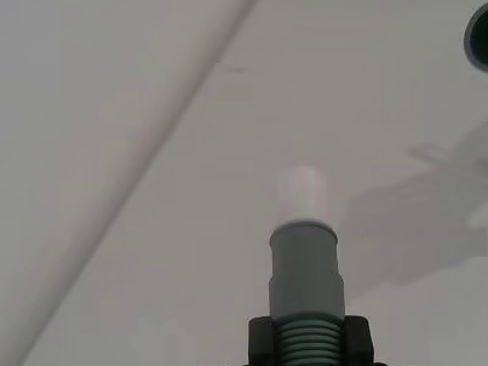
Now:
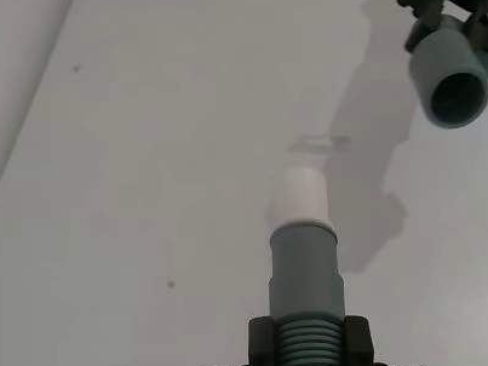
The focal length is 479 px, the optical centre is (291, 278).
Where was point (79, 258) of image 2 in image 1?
[218, 236]
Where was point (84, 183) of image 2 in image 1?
[234, 172]
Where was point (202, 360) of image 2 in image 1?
hidden
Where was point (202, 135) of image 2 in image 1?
[351, 144]
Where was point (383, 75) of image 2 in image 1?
out of view
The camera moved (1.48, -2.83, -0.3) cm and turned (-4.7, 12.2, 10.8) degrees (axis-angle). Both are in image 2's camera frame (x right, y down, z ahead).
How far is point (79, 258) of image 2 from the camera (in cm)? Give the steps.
In image 1: (218, 236)
Lens distortion: small
Without the rotation = (218, 236) rotated by (4.7, -12.2, -10.8) degrees = (97, 218)
Disparity in y = 218 - 258 = -40 px
Pixels from centre = 218 - 278 = -60 px
Depth = (focal length * move down - pixels from centre * move ahead) / disparity = (479 * (-2.83) - (-60) * (-0.3)) / (-40) = (-1355.57 - 18) / (-40) = -1373.57 / (-40) = 34.3 cm
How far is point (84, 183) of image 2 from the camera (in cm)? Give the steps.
In image 1: (234, 172)
Lens distortion: small
Without the rotation = (234, 172) rotated by (4.7, -12.2, -10.8) degrees = (100, 147)
Disparity in y = 147 - 183 = -36 px
Pixels from centre = 147 - 278 = -131 px
Depth = (focal length * move down - pixels from centre * move ahead) / disparity = (479 * (-2.83) - (-131) * (-0.3)) / (-36) = (-1355.57 - 39.3) / (-36) = -1394.87 / (-36) = 38.7 cm
